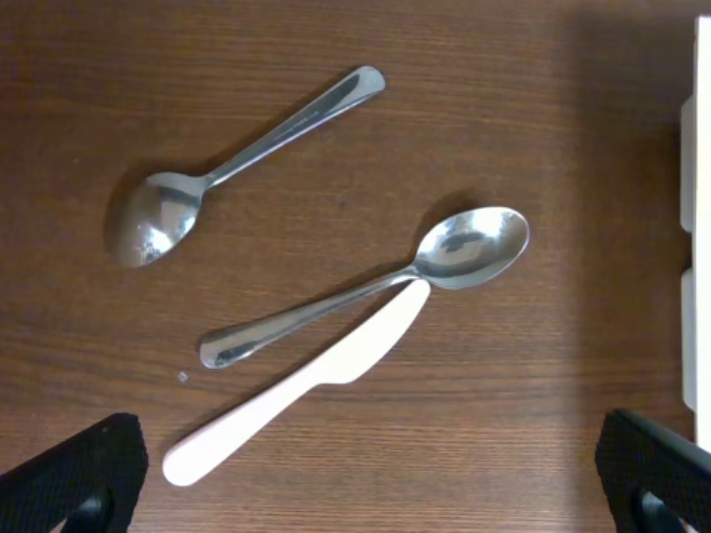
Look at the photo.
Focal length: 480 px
what's the in-plane offset to the pale plastic knife @ (200, 452) from the tool tip's line
Reply in plain English.
Just 0.095 m left and 0.135 m down.
would 0.2 m of forward travel leave the gripper short of the pale plastic knife @ (200, 452)
No.
In the left-right direction, how far is the spoon @ (477, 242) from the fingers? Reply in plain English.
About 0.060 m right.
